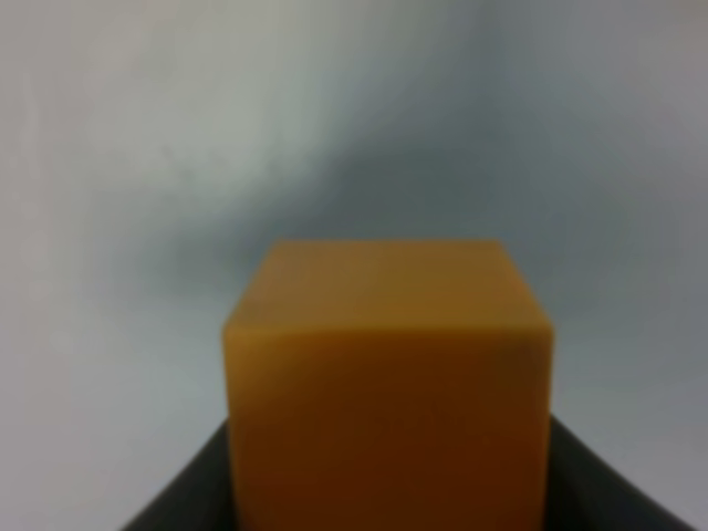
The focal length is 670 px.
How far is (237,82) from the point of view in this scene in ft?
0.509

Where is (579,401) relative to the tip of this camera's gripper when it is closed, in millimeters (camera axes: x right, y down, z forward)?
(55, 5, 57)

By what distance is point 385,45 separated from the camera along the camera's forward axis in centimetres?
15.3

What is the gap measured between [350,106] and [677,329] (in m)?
0.099

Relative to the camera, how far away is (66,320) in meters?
0.170

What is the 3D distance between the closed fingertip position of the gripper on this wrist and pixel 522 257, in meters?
0.068

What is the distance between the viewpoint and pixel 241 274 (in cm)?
16.7

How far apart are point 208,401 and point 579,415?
97 mm

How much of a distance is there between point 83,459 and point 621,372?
0.142 meters

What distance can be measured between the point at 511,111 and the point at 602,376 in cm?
7.2

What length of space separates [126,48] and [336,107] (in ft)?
0.159

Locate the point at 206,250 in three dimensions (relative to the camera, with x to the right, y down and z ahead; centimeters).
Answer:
(-3.7, -0.4, 16.5)

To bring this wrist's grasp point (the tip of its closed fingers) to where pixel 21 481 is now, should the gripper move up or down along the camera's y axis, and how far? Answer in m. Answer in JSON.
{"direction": "down", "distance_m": 0.027}

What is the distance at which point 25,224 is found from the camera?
0.532 ft

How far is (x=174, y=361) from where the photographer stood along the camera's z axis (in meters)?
0.172

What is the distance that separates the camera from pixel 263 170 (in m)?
0.159

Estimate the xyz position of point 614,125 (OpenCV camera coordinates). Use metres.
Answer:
(0.060, -0.033, 0.158)

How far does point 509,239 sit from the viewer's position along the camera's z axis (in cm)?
16.5

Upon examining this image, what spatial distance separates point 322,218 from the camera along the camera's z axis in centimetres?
16.3

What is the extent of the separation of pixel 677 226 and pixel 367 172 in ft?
0.250

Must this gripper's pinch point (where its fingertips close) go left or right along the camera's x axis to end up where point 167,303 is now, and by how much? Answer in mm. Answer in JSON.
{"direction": "left", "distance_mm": 50}

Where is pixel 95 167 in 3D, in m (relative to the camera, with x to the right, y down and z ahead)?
(-0.061, -0.023, 0.159)
